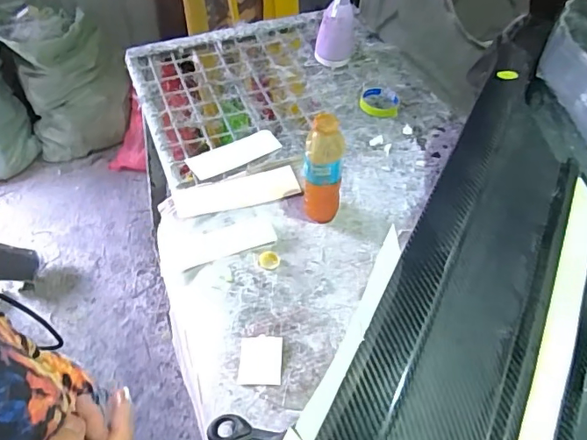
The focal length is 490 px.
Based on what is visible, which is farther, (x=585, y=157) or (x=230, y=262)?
(x=230, y=262)

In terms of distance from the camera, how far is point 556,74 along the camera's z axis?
0.64 meters

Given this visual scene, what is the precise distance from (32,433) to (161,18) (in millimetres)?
1958

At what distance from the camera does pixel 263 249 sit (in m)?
0.82

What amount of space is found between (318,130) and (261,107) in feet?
1.26

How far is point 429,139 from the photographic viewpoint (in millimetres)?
1007

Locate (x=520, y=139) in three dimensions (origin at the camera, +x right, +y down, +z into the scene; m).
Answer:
(0.263, -0.093, 0.591)

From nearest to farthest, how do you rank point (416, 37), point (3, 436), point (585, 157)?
point (3, 436) < point (585, 157) < point (416, 37)

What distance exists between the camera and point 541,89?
2.132ft

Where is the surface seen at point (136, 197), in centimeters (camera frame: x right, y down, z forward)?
(-63.6, -9.1, 196.2)

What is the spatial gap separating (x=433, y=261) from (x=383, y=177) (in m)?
0.52

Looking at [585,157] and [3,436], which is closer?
[3,436]

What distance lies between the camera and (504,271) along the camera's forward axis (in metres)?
0.48

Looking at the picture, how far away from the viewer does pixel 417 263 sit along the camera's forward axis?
43.8cm

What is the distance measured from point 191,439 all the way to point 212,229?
751 millimetres

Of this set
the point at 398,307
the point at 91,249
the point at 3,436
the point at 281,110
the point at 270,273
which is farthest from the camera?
the point at 91,249

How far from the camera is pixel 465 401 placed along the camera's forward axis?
0.40 meters

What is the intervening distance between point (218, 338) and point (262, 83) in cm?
62.4

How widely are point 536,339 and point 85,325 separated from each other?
4.669 ft

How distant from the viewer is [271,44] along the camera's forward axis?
3.969 feet

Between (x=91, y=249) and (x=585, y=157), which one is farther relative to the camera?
(x=91, y=249)

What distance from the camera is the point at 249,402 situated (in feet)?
2.18

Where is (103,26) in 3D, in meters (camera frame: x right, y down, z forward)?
(-0.769, -0.785, 1.957)
